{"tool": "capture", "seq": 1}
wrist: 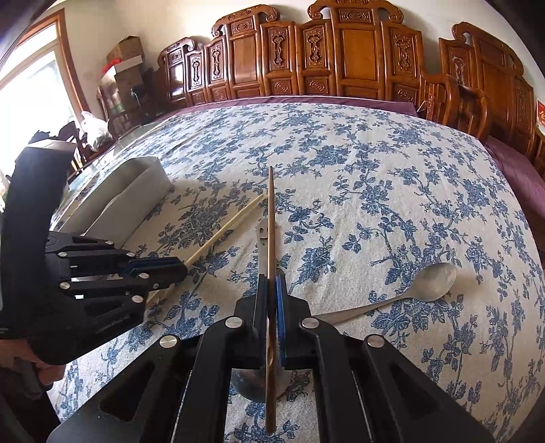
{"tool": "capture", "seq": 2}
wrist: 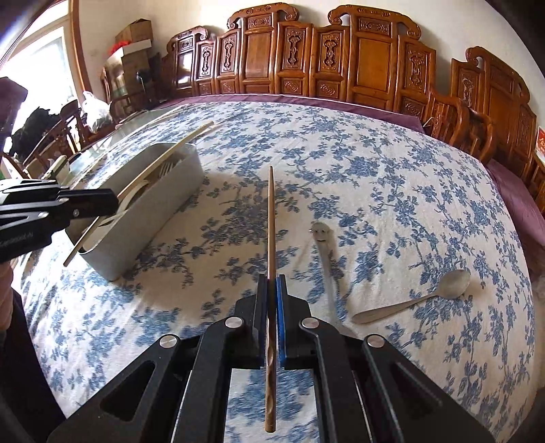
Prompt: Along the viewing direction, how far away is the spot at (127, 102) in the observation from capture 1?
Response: About 1302 mm from the camera.

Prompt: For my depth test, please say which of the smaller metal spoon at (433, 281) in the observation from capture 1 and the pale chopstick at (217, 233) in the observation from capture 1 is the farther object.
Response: The pale chopstick, I'd say.

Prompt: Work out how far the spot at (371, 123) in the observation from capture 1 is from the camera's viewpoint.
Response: 347 mm from the camera.

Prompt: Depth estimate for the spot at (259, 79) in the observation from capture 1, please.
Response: I'd estimate 1050 mm.

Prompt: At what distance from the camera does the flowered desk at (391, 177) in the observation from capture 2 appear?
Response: It's about 275 mm away.

